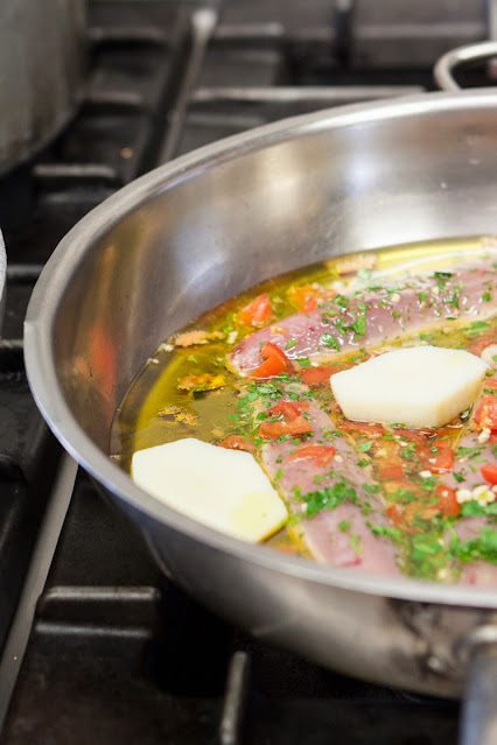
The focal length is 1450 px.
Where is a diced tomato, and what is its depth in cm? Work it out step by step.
Pixel: (285, 428)
Edges: (259, 431), (310, 424)
Size in the image = sqrt((310 - 259)^2 + (431 - 424)^2) = 51 px
Physical size ≈ 2.0 cm
Depth = focal length * physical size / size in the image = 1450 * 2.0 / 51 = 56.9 cm
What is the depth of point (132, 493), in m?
0.441
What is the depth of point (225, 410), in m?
0.581
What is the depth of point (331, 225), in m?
0.672
